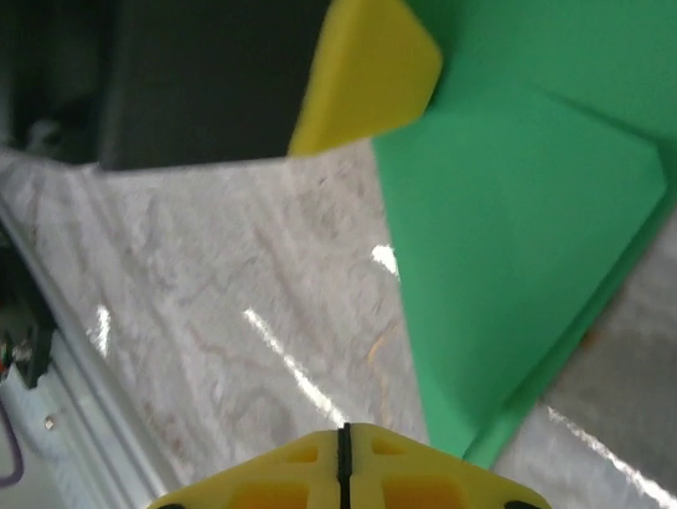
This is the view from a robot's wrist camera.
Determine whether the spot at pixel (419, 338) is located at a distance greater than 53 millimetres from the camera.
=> yes
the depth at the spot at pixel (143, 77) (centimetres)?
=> ~8.0 centimetres
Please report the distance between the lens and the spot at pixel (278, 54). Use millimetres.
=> ~82 millimetres
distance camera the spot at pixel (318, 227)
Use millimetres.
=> ~144 millimetres
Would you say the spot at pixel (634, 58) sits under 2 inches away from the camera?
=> no
